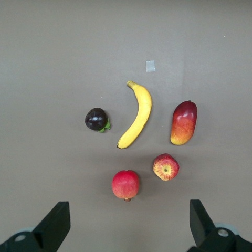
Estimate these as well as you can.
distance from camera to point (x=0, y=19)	60.8 centimetres
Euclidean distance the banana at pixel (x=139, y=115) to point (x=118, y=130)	8.7 centimetres
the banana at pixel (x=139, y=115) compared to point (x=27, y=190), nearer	the banana at pixel (x=139, y=115)
